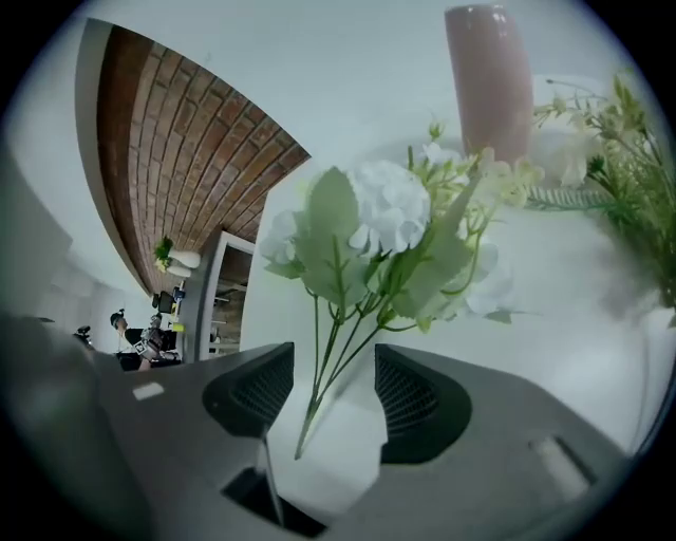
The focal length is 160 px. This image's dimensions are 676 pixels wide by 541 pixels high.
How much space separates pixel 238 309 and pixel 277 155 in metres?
2.040

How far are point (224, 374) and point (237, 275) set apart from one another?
5.511 ft

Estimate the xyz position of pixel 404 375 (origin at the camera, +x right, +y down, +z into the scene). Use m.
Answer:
(0.032, 0.050, 0.062)

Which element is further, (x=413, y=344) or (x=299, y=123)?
(x=299, y=123)

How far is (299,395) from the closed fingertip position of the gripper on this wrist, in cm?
10.5

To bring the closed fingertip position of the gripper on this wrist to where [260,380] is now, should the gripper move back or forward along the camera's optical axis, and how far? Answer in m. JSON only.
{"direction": "back", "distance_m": 0.048}

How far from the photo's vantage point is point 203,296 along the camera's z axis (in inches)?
24.38

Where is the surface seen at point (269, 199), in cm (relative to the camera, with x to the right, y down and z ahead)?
(-15.3, -15.9, 33.8)

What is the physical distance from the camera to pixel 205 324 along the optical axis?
59.5cm

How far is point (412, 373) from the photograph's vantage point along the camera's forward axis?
0.184ft

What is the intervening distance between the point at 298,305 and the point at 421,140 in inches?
10.23

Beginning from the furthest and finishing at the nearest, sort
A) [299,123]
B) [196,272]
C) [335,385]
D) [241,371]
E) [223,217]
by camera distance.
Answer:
[196,272] > [223,217] > [299,123] > [335,385] > [241,371]

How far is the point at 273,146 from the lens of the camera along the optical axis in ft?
1.348

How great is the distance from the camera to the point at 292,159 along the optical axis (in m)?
0.462

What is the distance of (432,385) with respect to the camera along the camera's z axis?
44mm

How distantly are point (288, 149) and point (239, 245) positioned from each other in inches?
25.74

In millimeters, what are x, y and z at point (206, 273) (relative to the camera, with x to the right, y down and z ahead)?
(-643, 29, 663)

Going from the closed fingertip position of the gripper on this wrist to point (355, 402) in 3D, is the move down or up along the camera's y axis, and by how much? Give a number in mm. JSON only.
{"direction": "down", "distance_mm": 66}

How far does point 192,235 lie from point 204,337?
655 millimetres

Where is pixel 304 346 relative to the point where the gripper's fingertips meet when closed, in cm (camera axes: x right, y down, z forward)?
(-2.7, 3.4, 5.6)

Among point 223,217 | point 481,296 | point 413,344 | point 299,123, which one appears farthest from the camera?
point 223,217

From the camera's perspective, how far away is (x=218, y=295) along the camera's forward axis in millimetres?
2207

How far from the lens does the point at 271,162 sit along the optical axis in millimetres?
466

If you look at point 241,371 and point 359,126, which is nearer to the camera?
point 241,371

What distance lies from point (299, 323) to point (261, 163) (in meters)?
0.559

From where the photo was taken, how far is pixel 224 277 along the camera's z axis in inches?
60.21

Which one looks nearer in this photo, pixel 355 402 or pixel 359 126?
pixel 355 402
